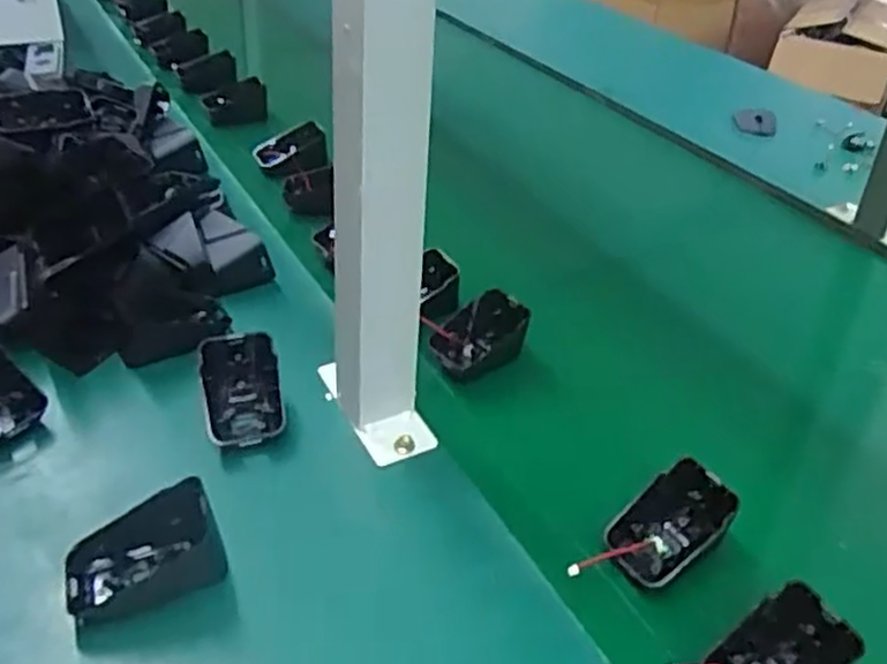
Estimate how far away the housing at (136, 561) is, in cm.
40.6
